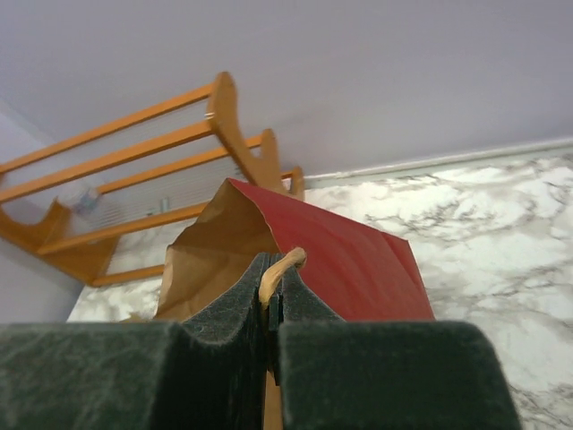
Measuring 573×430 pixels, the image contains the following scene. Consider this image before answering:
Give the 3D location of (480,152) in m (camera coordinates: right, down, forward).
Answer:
(0.332, -0.110, 0.604)

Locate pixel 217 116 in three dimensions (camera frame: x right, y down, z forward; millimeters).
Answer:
(-84, -118, 415)

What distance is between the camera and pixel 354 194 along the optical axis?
0.66 m

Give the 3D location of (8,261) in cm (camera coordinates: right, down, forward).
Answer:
(-55.3, 8.8, 68.8)

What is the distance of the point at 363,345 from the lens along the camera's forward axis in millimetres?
33

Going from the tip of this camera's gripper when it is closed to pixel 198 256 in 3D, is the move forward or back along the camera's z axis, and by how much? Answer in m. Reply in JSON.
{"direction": "forward", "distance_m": 0.191}

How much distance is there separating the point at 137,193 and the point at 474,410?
2.296ft

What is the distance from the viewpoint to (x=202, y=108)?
19.20 inches

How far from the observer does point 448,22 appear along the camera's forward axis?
0.46 m

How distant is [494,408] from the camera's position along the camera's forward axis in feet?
0.10

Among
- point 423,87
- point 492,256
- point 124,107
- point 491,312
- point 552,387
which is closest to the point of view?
point 552,387

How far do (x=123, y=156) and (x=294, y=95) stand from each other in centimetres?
28.6

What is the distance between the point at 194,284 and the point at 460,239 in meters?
0.40

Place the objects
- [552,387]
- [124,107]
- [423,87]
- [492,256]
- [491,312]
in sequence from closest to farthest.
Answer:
[552,387] → [491,312] → [492,256] → [423,87] → [124,107]

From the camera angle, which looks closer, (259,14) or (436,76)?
(259,14)

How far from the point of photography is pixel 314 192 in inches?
27.62

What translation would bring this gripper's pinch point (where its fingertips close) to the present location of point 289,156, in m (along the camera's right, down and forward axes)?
(0.010, -0.138, 0.552)

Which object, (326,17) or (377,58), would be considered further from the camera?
(377,58)

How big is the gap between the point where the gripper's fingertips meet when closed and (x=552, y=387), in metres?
0.42

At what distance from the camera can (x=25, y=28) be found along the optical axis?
0.56 metres

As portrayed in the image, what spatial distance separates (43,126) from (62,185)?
0.21 metres

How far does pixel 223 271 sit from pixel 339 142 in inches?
15.56

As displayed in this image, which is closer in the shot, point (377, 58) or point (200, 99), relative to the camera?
point (200, 99)

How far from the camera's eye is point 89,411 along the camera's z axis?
2.9 cm

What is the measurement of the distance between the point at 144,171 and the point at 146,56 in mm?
224

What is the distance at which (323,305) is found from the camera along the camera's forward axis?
90 millimetres

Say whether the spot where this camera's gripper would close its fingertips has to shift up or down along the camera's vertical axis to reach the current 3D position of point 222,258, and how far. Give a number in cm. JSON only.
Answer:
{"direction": "down", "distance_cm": 2.3}
